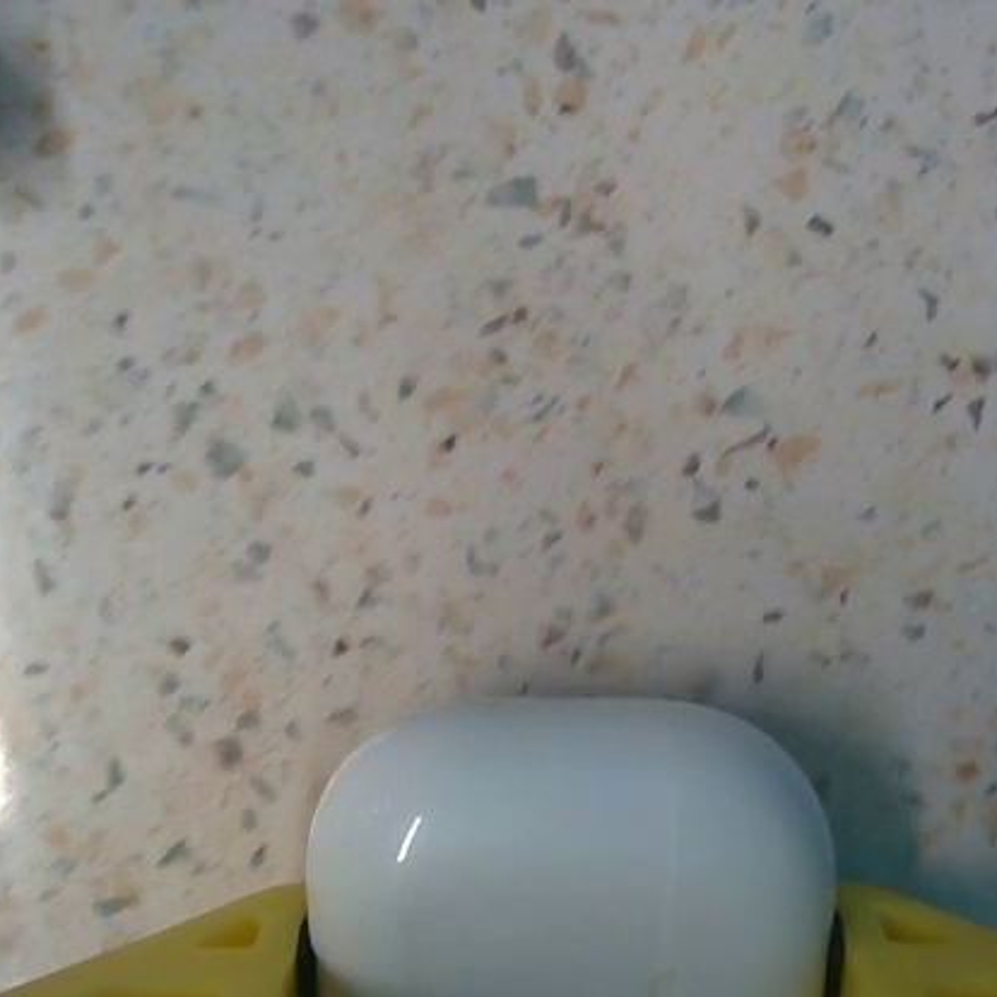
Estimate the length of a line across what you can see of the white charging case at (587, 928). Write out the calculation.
Actual size: about 4.2 cm
Opposite edges: (311, 928), (829, 928)
Size in pixels = 829 - 311 = 518 px
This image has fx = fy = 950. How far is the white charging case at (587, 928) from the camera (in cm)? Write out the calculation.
Depth = focal length * actual size / size in pixels = 950 * 4.2 / 518 = 7.7 cm
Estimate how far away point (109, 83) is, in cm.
8.0
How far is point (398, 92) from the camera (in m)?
0.08
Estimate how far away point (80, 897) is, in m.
0.10
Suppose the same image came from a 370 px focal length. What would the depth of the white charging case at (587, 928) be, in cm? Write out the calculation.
Depth = focal length * actual size / size in pixels = 370 * 4.2 / 518 = 3.0 cm
